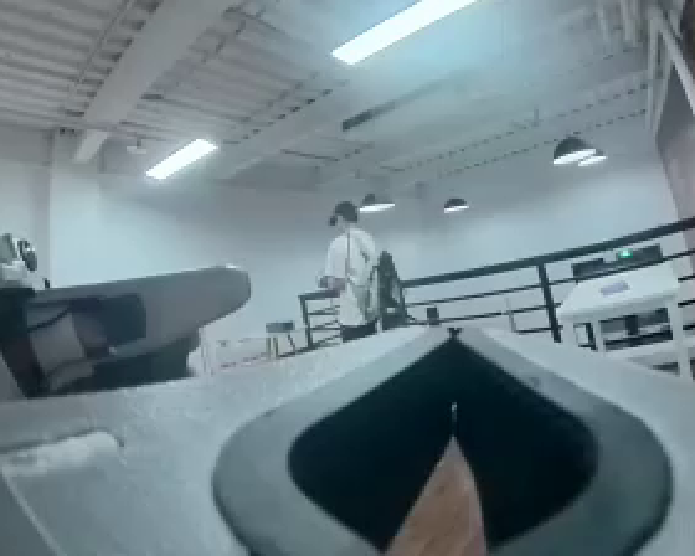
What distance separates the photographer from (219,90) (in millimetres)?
3395

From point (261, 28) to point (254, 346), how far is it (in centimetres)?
402.5

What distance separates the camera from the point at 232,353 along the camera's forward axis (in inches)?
204.22

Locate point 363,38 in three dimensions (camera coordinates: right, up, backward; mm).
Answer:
(27, 1260, -1764)

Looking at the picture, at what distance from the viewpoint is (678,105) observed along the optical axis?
8.228ft

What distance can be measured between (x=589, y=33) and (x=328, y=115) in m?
2.70

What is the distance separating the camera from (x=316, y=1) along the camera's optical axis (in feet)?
6.95

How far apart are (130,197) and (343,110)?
2736 mm

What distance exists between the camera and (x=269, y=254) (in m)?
5.76

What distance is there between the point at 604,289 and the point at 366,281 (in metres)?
1.56

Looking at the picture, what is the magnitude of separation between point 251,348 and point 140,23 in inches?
160.00

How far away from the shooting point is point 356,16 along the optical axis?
234.1 centimetres

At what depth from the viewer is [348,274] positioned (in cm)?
274.1

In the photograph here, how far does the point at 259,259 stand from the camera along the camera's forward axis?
562.5cm

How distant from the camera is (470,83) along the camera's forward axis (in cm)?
318.1

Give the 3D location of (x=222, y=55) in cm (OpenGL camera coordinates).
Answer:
(-112.6, 170.4, -277.4)

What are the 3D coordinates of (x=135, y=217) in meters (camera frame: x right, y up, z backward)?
(-2.482, 0.565, -4.382)

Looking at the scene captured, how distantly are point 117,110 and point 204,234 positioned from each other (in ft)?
7.56

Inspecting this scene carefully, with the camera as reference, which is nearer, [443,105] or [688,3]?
[688,3]
